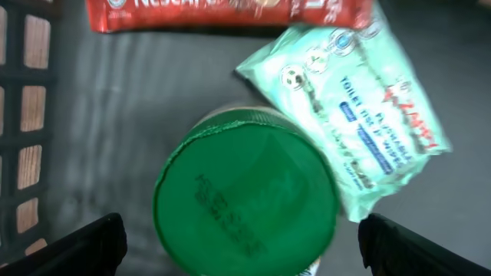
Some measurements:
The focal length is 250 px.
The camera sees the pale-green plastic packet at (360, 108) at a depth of 13.5 cm.
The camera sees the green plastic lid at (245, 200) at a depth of 8.5 cm.
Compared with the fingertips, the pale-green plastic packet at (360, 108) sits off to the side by 6.3 cm right.
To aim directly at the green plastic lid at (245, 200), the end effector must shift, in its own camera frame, up.
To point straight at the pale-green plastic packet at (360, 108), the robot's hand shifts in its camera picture up.
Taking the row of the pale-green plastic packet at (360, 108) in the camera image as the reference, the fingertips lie below it.
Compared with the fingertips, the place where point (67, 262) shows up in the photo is lower.
